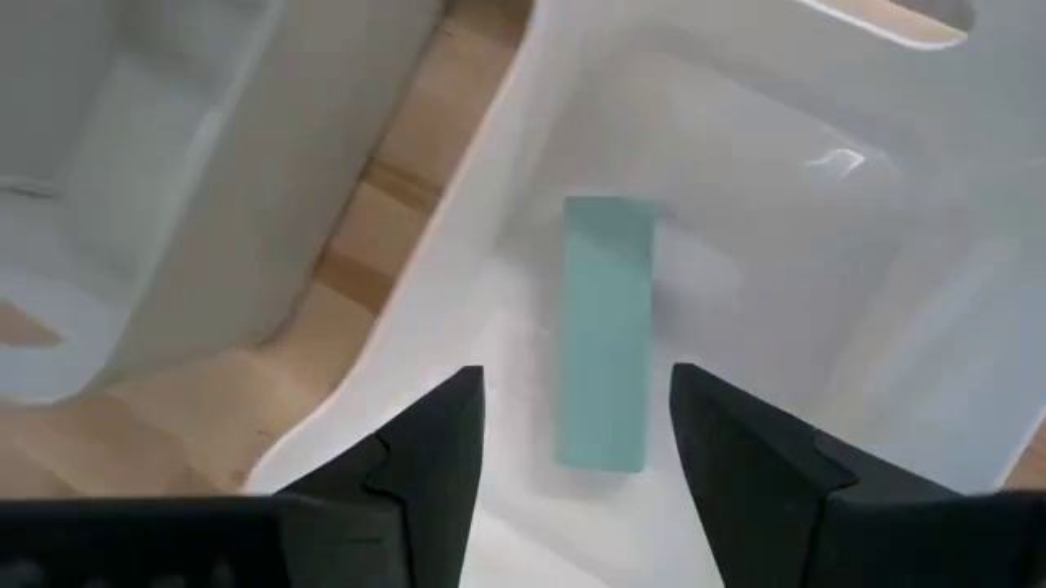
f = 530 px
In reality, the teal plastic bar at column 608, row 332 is three centimetres wide.
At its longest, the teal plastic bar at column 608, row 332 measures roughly nine centimetres.
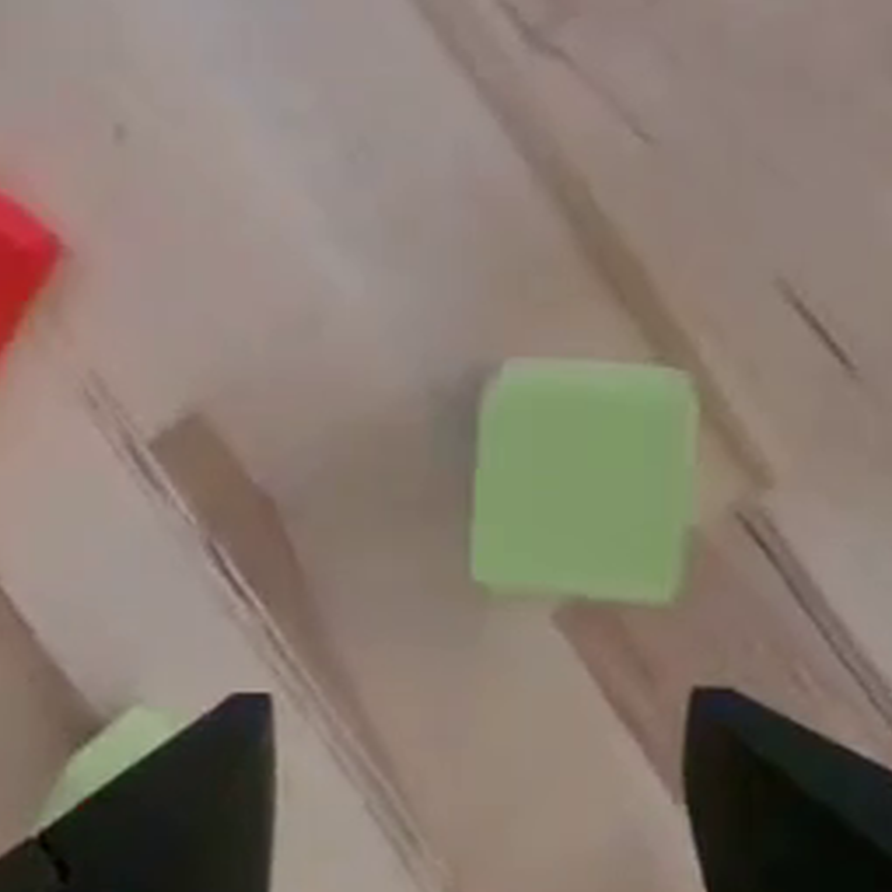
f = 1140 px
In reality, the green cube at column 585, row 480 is three centimetres wide.
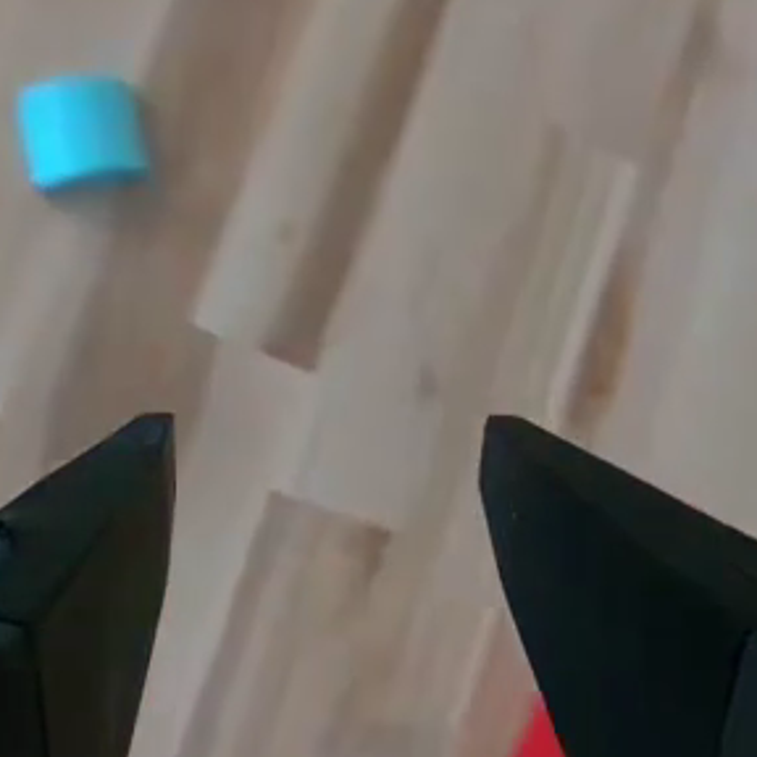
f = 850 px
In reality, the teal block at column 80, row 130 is four centimetres wide.
